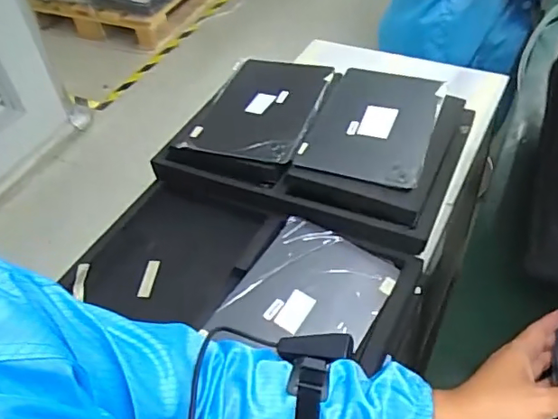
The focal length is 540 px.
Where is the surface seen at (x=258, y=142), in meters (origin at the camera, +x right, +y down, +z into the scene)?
(-0.030, -0.098, 0.788)

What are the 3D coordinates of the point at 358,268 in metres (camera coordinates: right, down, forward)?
(0.102, 0.076, 0.697)

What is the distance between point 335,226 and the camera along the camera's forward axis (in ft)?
2.38

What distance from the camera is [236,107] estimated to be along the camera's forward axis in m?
0.85

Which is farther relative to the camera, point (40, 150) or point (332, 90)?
point (40, 150)

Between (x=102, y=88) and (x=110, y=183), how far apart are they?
1.498ft

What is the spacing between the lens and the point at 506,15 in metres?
1.22

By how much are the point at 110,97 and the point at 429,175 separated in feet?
5.22

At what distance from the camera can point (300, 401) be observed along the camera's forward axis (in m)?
0.45

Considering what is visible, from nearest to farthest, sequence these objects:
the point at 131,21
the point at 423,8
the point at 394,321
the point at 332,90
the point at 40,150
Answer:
the point at 394,321
the point at 332,90
the point at 423,8
the point at 40,150
the point at 131,21

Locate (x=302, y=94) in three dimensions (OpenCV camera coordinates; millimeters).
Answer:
(36, -182, 853)

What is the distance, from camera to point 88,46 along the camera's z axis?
84.76 inches

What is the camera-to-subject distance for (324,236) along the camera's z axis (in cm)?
72.3

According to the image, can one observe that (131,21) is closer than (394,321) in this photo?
No

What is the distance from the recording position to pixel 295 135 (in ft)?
2.57

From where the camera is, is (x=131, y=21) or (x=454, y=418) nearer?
(x=454, y=418)

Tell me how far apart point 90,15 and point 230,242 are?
1.73 m

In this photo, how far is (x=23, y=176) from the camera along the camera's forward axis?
1.78m

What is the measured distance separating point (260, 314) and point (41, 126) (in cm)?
138.0

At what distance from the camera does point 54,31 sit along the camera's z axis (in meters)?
2.13

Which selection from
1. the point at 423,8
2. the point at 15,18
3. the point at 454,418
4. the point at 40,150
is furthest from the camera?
the point at 40,150

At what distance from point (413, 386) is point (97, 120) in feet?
5.71

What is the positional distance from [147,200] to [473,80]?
682 millimetres
